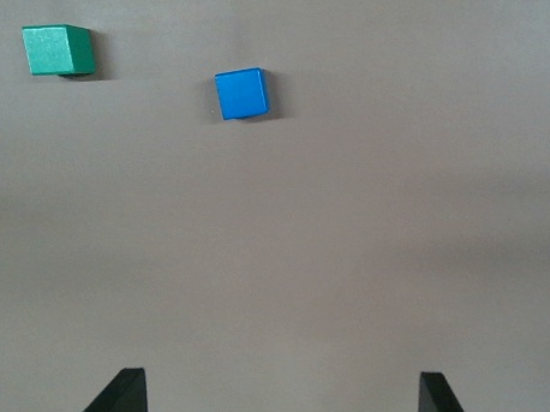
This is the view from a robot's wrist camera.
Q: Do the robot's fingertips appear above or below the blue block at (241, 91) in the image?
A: below
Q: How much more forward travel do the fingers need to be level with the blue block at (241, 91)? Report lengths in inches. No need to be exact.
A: about 14 in
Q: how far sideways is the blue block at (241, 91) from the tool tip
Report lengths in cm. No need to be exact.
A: 7 cm left
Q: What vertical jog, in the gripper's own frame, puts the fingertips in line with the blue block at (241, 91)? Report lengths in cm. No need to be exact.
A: 15 cm up
